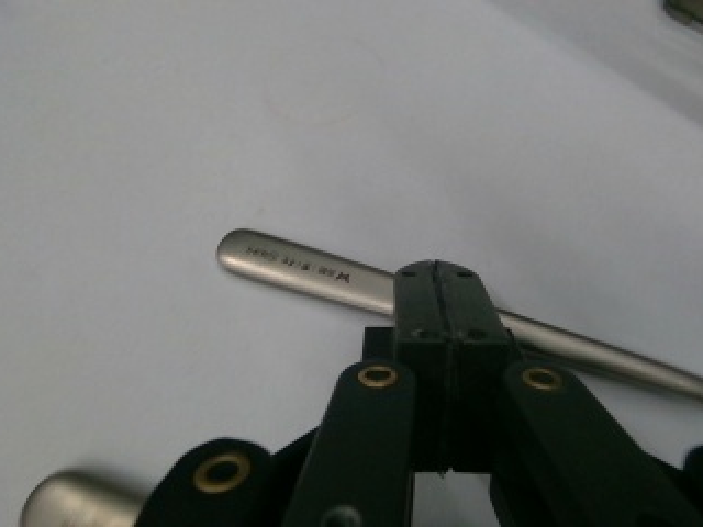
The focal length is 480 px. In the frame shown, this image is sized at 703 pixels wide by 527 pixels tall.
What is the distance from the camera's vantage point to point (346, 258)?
12.4cm

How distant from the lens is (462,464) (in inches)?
2.87

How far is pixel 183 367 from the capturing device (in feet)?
0.387

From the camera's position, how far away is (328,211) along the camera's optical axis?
5.18 inches

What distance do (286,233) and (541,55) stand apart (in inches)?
3.80

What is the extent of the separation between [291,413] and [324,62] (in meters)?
0.112

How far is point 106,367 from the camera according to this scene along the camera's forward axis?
0.121m

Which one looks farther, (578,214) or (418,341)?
(578,214)

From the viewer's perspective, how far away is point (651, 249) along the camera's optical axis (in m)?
0.111

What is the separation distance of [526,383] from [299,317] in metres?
0.065

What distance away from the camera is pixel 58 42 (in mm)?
187

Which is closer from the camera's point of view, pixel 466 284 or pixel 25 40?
pixel 466 284

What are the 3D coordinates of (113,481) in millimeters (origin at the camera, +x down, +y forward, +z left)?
(48, 108, 52)

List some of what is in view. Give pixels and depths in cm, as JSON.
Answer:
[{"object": "fork", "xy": [598, 354], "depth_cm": 10.2}]

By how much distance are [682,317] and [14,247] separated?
177 mm

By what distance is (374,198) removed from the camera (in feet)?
0.430

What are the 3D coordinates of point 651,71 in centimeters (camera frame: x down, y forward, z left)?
(-5.7, 13.5, -8.9)

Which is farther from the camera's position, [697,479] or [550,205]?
[550,205]
